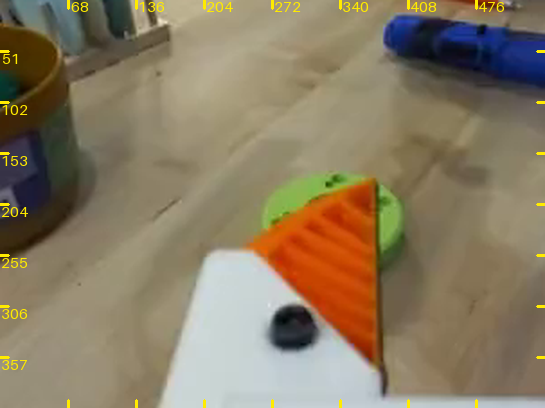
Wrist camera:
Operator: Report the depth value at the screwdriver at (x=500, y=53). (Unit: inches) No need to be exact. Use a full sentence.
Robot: The screwdriver at (x=500, y=53) is at a depth of 22 inches.
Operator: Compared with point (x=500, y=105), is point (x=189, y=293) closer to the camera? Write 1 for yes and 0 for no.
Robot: 1
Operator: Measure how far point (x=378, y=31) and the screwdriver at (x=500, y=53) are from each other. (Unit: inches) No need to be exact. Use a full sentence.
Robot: The estimated distance from the screwdriver at (x=500, y=53) to point (x=378, y=31) is 6 inches.
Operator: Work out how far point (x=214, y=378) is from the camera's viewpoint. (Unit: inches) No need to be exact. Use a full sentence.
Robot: The camera depth at point (x=214, y=378) is 5 inches.
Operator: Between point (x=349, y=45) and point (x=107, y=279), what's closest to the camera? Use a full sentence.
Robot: Out of point (x=349, y=45) and point (x=107, y=279), closest to the camera is point (x=107, y=279).
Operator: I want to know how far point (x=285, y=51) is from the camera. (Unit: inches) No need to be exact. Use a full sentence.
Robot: Relative to the camera, point (x=285, y=51) sits at a depth of 25 inches.
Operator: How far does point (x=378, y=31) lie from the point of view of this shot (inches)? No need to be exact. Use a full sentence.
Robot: Point (x=378, y=31) is at a depth of 26 inches.
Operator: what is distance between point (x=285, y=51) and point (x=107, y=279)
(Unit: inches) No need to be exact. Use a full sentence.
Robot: Going straight from point (x=285, y=51) to point (x=107, y=279) covers 13 inches.
